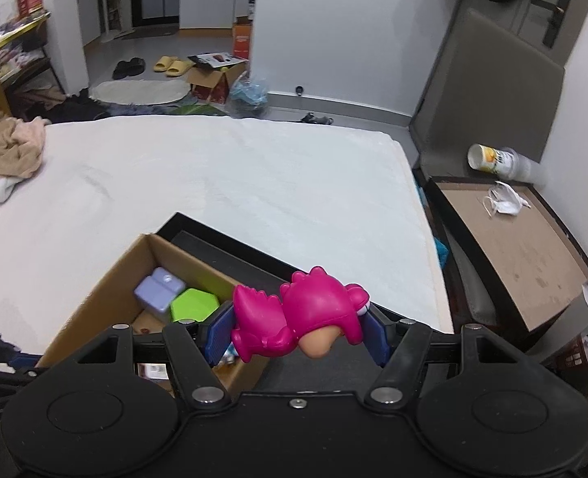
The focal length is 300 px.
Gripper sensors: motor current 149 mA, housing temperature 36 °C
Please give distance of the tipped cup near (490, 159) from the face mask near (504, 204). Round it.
Around 0.11 m
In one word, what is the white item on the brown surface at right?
Mask
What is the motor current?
149 mA
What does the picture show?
A black gripper with blue fingertips holds a shiny pink toy near an open box of colored blocks, with a large white-covered surface behind it.
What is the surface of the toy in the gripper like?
It is smooth and shiny, with rounded bumps along it.
